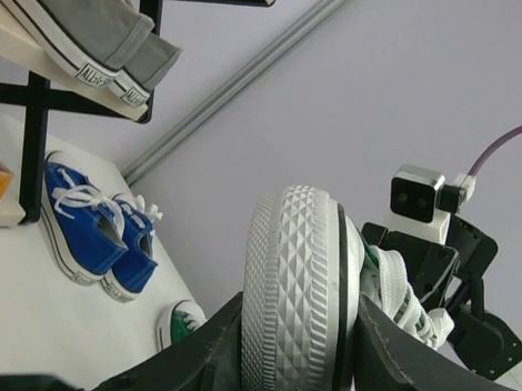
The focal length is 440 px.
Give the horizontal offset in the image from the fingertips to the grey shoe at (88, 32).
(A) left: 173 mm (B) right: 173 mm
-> A
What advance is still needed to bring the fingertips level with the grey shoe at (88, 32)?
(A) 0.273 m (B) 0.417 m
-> A
